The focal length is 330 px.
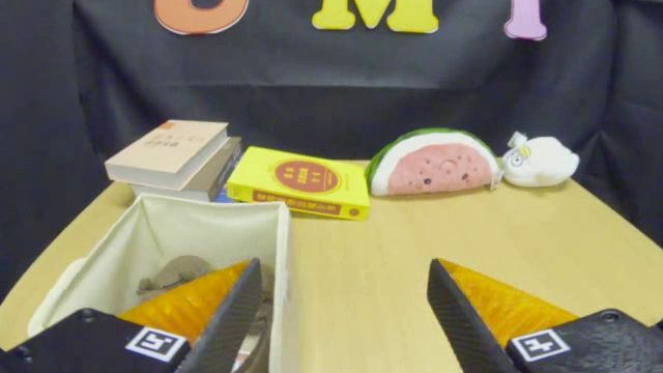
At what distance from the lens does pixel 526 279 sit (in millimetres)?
447

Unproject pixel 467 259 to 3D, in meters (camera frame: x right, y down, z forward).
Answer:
(0.220, 0.149, 0.516)

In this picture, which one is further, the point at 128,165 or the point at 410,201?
the point at 410,201

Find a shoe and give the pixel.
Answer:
[173, 274]

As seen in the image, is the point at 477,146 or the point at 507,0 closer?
the point at 477,146

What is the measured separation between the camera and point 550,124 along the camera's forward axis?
973mm

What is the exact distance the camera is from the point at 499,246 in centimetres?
54.1

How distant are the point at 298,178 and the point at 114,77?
0.75 meters

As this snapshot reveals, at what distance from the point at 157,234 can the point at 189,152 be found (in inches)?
10.36

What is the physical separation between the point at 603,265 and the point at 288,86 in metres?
0.92

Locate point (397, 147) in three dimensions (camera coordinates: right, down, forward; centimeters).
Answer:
(13.7, -9.1, 68.7)

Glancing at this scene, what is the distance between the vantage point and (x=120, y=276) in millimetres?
313

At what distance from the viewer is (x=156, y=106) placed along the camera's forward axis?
0.90 metres

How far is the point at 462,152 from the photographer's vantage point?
673 millimetres

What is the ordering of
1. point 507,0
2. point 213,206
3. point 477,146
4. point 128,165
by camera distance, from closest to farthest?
point 213,206
point 128,165
point 477,146
point 507,0

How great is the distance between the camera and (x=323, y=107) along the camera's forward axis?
36.94 inches

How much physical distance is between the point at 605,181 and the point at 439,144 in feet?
2.92

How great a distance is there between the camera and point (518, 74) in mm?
893
